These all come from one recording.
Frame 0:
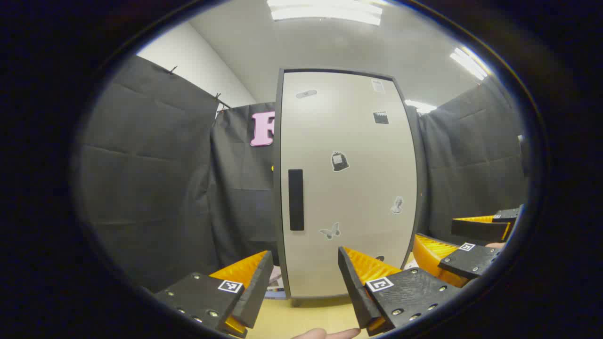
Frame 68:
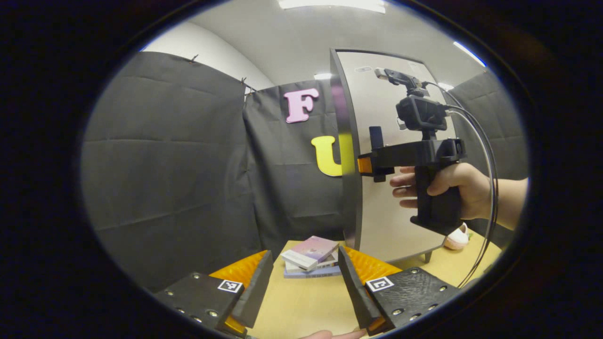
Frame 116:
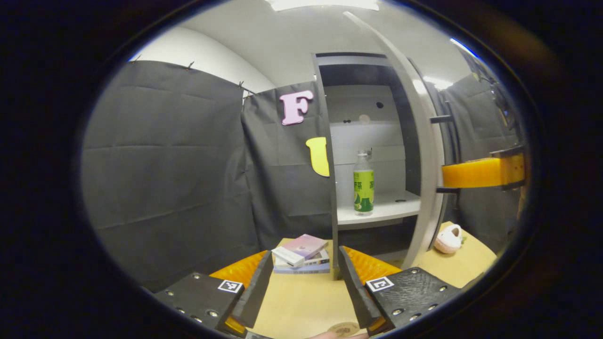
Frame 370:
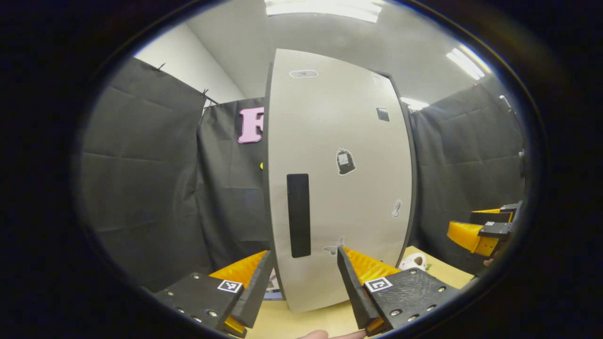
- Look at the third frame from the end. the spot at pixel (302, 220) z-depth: 1.025 meters.
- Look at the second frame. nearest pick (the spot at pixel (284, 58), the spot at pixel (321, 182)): The spot at pixel (321, 182).
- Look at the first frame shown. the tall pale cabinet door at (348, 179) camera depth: 0.368 meters.
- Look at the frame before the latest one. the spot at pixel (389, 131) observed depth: 0.625 meters.
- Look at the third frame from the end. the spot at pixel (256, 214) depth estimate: 1.069 meters.
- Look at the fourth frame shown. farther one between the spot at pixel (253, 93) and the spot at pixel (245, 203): The spot at pixel (253, 93).
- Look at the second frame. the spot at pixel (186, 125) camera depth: 0.613 meters.
